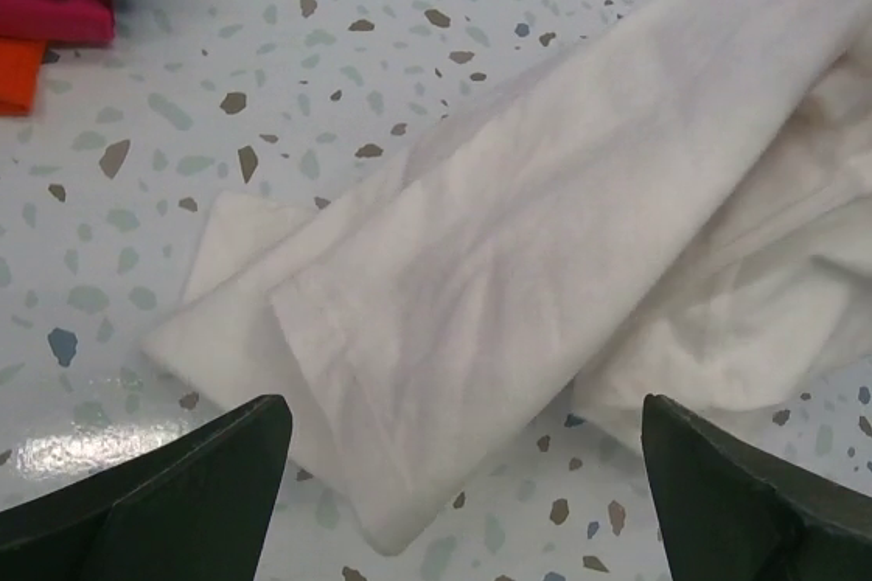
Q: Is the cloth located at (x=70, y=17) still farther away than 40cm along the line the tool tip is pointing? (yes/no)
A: no
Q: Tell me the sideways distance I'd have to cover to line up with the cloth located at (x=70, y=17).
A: About 23.1cm left.
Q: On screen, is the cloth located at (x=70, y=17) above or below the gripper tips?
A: In the photo, the cloth located at (x=70, y=17) is above the gripper tips.
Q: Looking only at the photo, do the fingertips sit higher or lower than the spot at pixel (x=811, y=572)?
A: In the photo, the fingertips appear higher than the spot at pixel (x=811, y=572).
